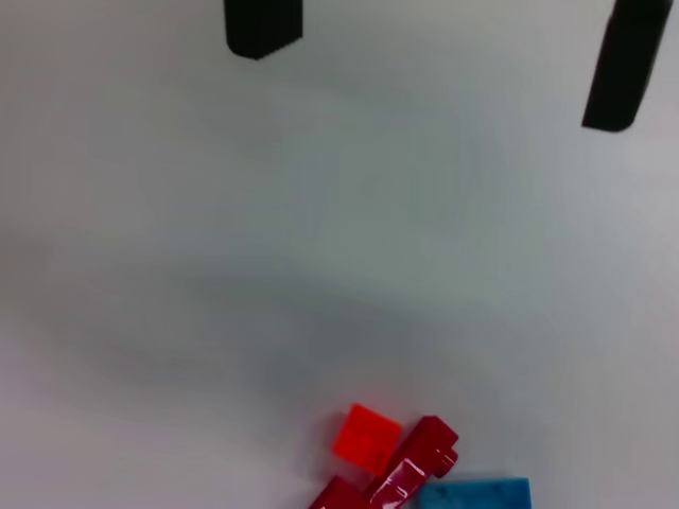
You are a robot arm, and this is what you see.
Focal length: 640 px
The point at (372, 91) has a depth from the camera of 22.2 centimeters.
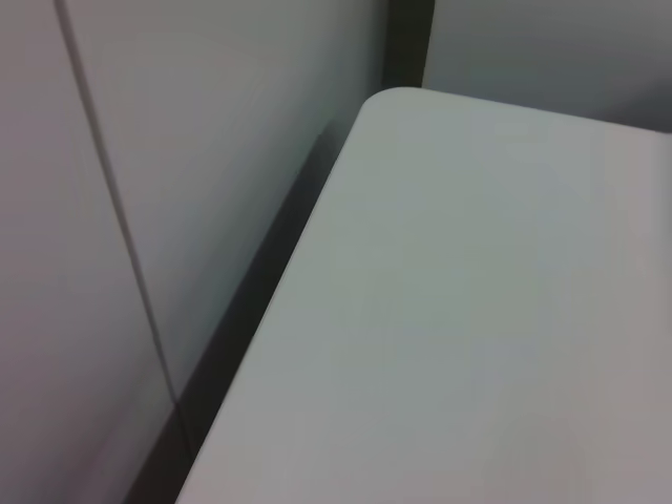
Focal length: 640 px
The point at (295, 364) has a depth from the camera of 25.5 centimeters.
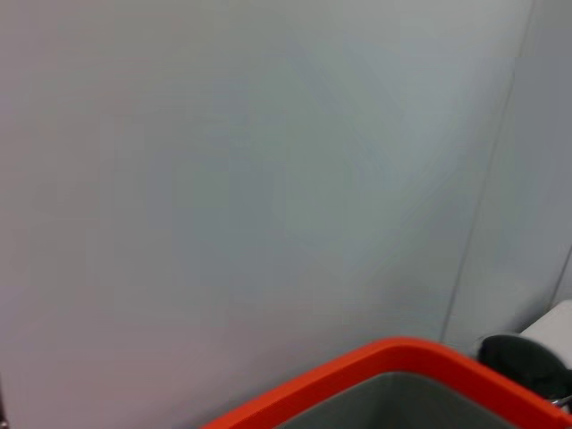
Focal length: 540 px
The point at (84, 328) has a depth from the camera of 24.9 centimeters.
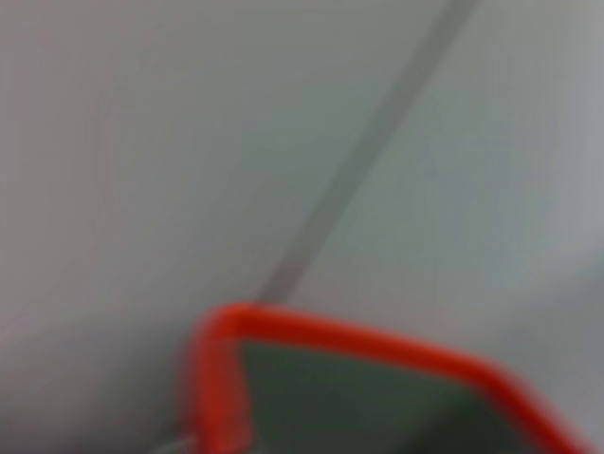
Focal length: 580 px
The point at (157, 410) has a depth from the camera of 47.7 centimeters.
